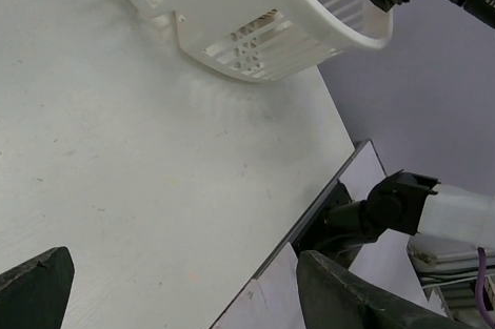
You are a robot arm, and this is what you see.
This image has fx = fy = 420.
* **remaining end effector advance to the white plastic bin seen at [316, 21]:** 0.302 m
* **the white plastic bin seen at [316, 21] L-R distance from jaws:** right 0.115 m
